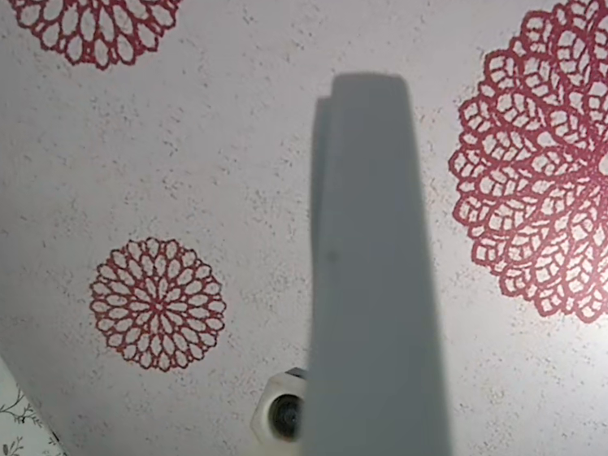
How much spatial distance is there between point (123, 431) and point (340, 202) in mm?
780

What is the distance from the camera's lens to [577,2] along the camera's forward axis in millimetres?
592

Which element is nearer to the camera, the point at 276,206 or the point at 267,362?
the point at 276,206

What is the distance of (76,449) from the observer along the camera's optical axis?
0.771 metres

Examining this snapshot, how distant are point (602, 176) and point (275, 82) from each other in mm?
405

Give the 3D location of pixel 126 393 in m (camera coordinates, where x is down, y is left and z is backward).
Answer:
(0.210, 0.236, -0.746)

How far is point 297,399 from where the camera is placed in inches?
10.86

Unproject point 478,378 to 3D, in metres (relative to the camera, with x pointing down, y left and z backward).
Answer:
(0.191, -0.234, -0.710)

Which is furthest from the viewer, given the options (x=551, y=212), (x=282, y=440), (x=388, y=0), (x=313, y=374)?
(x=551, y=212)

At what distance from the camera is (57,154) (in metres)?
0.674

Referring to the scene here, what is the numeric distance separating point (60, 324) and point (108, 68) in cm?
30.9

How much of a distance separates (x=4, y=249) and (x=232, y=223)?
0.921 ft

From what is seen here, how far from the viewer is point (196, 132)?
65.7 centimetres

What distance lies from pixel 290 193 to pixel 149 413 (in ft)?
1.136

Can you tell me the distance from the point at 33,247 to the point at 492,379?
1.987 feet

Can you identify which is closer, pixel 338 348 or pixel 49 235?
pixel 338 348

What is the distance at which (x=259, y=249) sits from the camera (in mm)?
687

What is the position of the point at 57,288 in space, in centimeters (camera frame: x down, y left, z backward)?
(7.4, 30.8, -71.5)

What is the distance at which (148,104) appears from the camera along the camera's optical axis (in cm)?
65.3

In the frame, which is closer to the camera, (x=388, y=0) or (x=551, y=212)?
(x=388, y=0)

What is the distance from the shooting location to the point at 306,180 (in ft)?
2.169

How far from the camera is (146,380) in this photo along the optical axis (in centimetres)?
74.0

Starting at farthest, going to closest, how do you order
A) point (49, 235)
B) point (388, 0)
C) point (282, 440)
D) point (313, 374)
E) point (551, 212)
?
point (49, 235) > point (551, 212) > point (388, 0) > point (282, 440) > point (313, 374)
